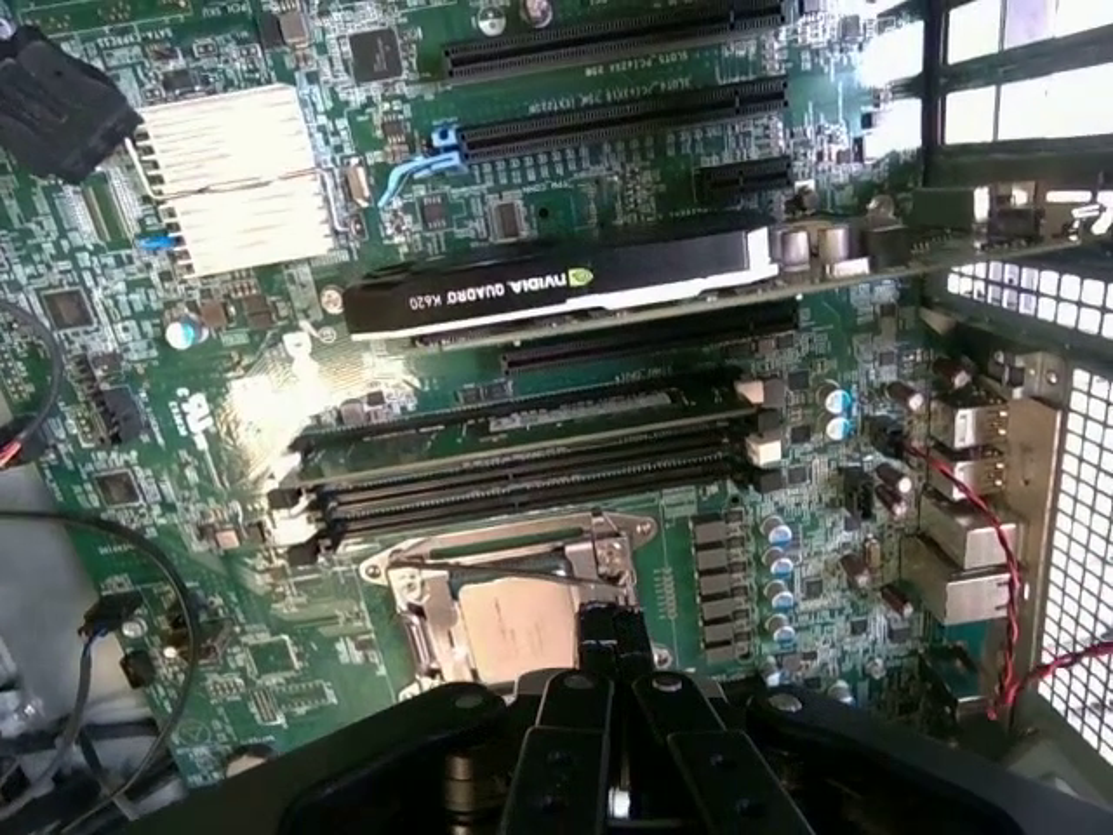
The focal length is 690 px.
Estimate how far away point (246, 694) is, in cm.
25.3
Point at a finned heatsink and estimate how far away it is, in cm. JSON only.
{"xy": [230, 166], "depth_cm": 18.1}
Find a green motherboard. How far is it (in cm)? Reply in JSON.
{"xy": [246, 435], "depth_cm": 21.7}
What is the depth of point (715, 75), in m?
0.19
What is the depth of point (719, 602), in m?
0.24
